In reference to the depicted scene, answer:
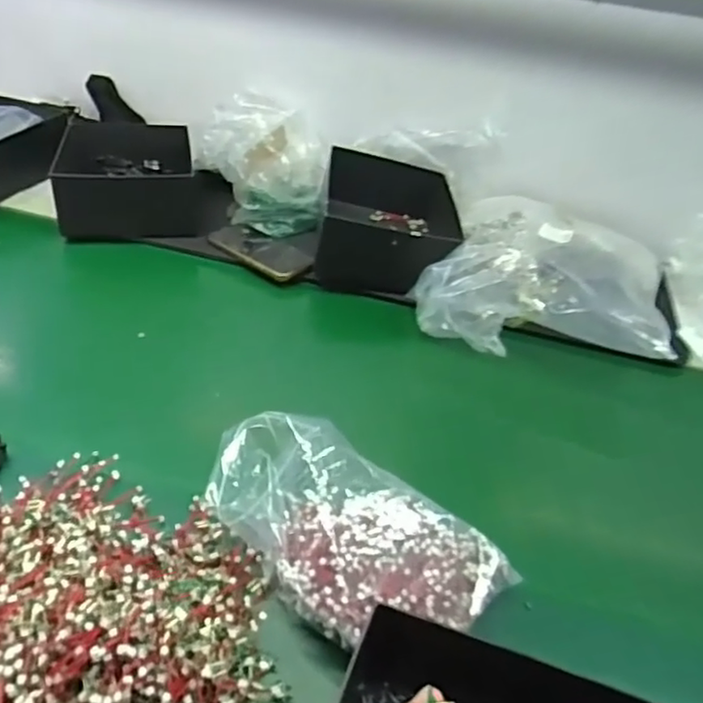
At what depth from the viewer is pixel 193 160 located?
3.357 ft

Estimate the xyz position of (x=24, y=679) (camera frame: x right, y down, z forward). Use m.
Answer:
(-0.200, 0.200, 0.395)

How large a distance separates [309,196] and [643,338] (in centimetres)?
52.3

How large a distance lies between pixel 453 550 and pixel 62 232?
0.72 metres

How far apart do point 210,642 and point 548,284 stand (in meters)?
0.54

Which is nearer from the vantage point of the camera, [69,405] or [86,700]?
[86,700]

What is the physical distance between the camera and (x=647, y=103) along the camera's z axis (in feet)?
3.91

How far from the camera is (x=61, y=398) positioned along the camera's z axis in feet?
3.15

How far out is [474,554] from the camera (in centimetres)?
49.2

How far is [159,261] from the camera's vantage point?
2.985 feet

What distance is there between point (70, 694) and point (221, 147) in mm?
807

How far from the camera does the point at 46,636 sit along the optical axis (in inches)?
16.00

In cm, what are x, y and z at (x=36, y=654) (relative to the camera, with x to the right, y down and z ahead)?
(-19.5, 18.8, 40.1)

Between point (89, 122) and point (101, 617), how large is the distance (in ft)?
2.94

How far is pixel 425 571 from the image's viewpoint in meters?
0.46

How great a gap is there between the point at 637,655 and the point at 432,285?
0.53 m

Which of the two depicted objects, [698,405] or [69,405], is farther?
[69,405]

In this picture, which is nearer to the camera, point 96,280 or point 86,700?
point 86,700

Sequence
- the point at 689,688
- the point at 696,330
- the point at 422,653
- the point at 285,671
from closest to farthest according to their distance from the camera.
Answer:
the point at 422,653
the point at 285,671
the point at 689,688
the point at 696,330

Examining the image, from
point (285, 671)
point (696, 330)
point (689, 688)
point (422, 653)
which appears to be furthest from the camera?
point (696, 330)

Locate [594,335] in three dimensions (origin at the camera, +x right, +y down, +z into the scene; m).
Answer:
(0.287, -0.019, 0.765)

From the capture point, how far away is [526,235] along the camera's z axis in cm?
89.6

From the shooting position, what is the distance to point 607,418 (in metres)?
0.89
